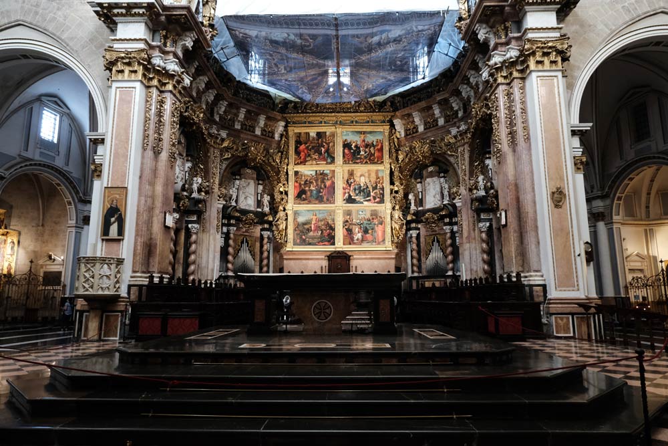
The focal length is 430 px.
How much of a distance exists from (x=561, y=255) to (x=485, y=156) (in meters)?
6.57

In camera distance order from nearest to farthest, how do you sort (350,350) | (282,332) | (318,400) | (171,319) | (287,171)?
(318,400), (350,350), (282,332), (171,319), (287,171)

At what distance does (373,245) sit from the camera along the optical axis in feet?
63.4

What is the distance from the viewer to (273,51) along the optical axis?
16969 mm

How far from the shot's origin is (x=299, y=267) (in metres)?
19.3

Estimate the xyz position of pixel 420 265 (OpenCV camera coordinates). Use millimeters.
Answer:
(3983, 1938, 19844)

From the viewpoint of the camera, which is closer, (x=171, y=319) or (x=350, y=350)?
(x=350, y=350)

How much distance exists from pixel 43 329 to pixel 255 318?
11027 mm

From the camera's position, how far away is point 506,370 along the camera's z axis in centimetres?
509

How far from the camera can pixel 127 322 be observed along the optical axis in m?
10.9

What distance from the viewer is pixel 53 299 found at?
21344 mm

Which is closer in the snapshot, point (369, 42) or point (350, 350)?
point (350, 350)

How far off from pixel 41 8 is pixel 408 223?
624 inches

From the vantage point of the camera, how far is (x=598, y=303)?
10.6 metres

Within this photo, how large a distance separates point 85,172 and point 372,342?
851 inches

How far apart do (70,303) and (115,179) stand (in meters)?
10.7

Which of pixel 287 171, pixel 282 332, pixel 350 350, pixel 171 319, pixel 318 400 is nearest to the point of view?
pixel 318 400

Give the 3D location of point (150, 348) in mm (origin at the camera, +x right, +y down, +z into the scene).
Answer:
(-2631, 1792, 6184)

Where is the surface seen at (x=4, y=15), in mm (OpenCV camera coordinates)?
(-10368, -6534, 13555)

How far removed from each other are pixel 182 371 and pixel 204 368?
0.90 ft

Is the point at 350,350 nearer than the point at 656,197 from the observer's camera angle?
Yes

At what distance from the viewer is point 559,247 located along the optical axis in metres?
11.0

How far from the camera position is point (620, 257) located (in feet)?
65.4
